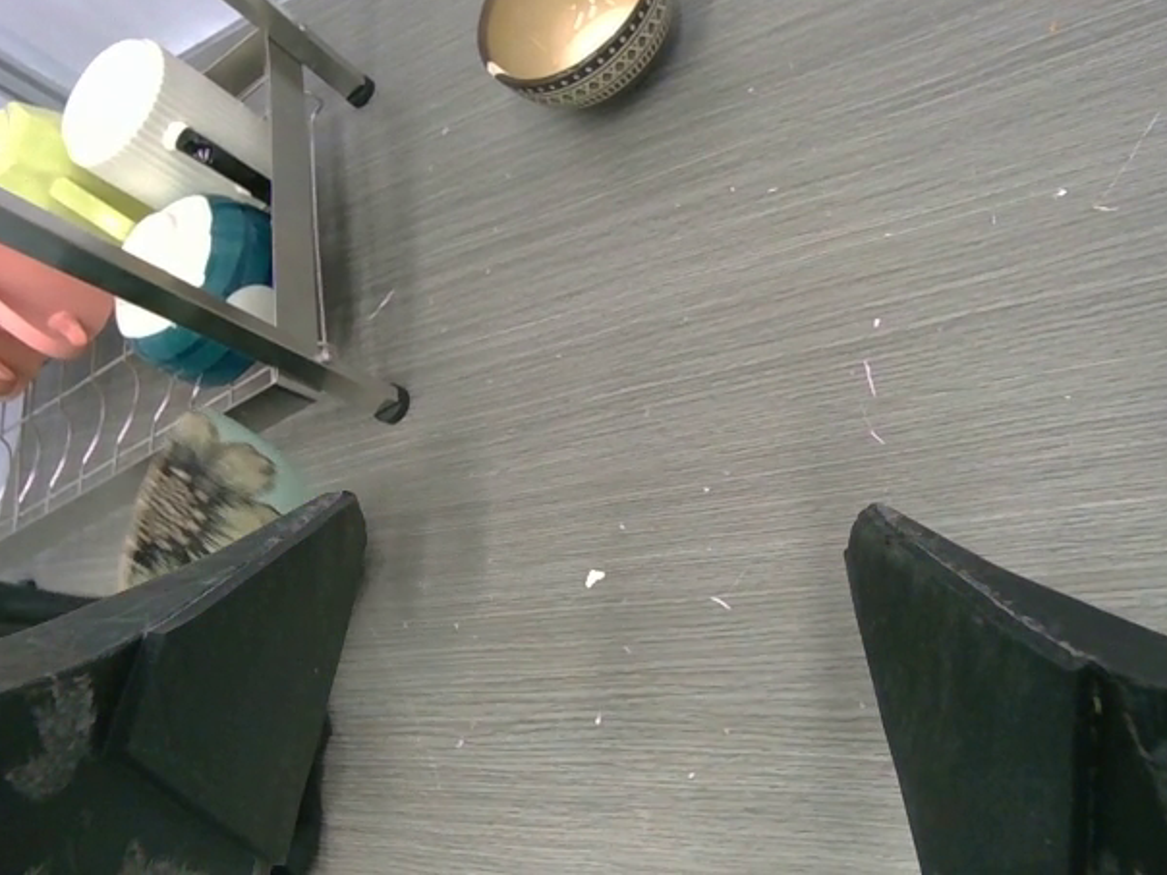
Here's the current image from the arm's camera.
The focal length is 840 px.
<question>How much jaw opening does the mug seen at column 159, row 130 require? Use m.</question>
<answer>approx. 0.081 m</answer>
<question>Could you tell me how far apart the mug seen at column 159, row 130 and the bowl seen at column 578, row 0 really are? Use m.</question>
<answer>approx. 0.248 m</answer>
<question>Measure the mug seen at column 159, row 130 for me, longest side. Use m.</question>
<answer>approx. 0.130 m</answer>
